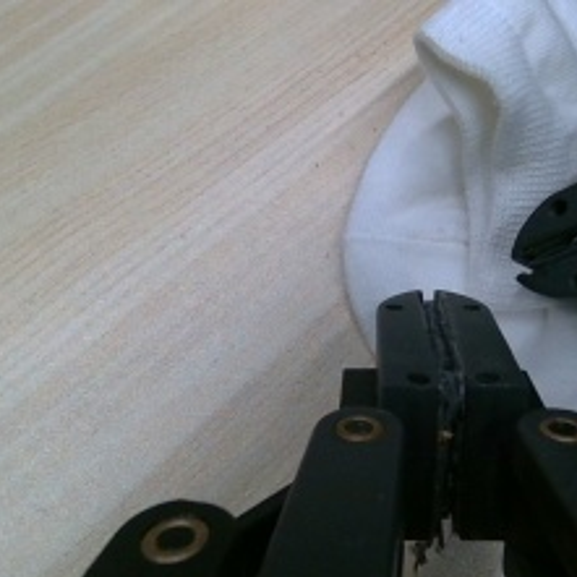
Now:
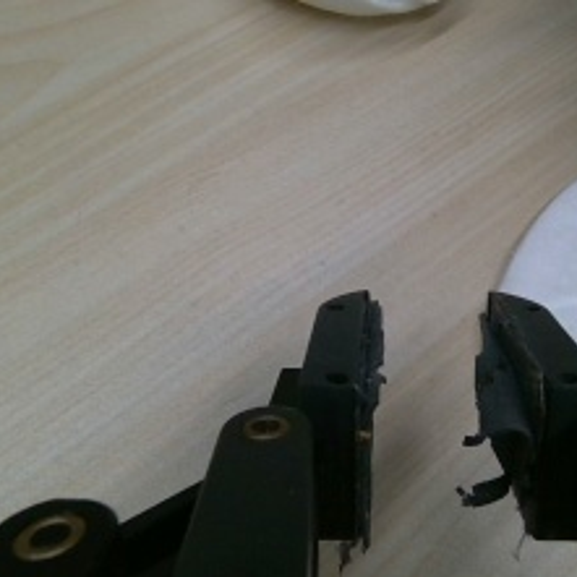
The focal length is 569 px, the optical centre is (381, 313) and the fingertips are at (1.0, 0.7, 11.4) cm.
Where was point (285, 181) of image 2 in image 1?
[138, 143]
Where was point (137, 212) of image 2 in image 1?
out of view
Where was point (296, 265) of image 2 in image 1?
[151, 241]
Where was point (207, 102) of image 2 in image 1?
[43, 57]
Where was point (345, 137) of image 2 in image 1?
[210, 84]
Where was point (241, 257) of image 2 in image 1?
[85, 238]
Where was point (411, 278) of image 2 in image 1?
[290, 243]
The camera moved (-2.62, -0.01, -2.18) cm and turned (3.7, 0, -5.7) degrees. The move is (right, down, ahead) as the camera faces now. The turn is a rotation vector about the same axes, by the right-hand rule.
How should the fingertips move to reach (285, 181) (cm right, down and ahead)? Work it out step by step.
Same point in image 1: (138, 143)
Lens distortion: small
With the camera's turn undone = (138, 143) rotated by (-3.7, 0, 5.7) degrees = (158, 160)
Shift in x = 158 − 285 = -127 px
Pixels from centre = 158 − 381 = -223 px
Depth = (focal length × move right − pixels from centre × move ahead) / shift = (569 × (-2.62) − (-223) × (-2.18)) / (-127) = (-1490.78 − 486.14) / (-127) = -1976.92 / (-127) = 15.6 cm
Right of the camera = (x − centre x) × depth / focal length = (285 − 381) × 15.6 / 569 = -2.6 cm
Down from the camera = (y − centre y) × depth / focal length = (181 − 313) × 15.6 / 569 = -3.6 cm
Offset = (right, down, depth) − fingertips = (-2.6, -3.6, 15.6) − (1.0, 0.7, 11.4) = (-3.6, -4.3, 4.2) cm
Between the fingers? no
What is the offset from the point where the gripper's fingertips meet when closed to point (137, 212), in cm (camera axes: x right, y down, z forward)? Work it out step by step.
Same point in image 1: out of view, so can't triangulate
Depth ≈ 14.4 cm
Right of the camera = (x − centre x) × depth / focal length = (137 − 381) × 14.4 / 569 = -6.2 cm
Down from the camera = (y − centre y) × depth / focal length = (212 − 313) × 14.4 / 569 = -2.6 cm
Offset = (right, down, depth) − fingertips = (-6.2, -2.6, 14.4) − (1.0, 0.7, 11.4) = (-7.2, -3.3, 3.0) cm
Between the fingers? no
